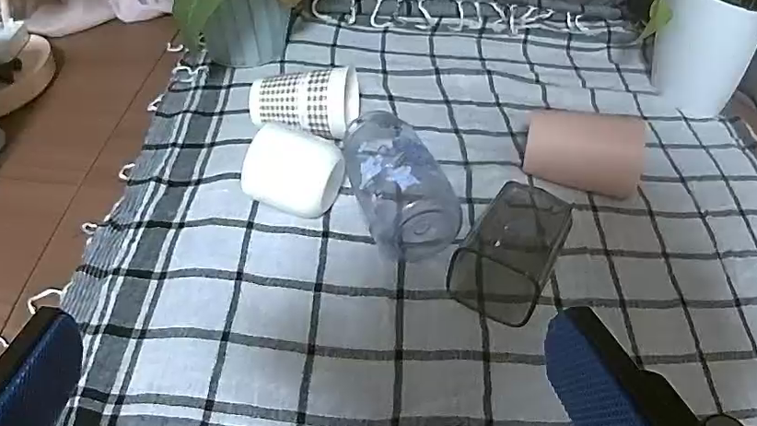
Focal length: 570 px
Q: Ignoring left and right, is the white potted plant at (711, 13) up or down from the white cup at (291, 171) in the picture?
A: Up
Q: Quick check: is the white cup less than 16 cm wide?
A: Yes
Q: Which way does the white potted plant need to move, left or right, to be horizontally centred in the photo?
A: Left
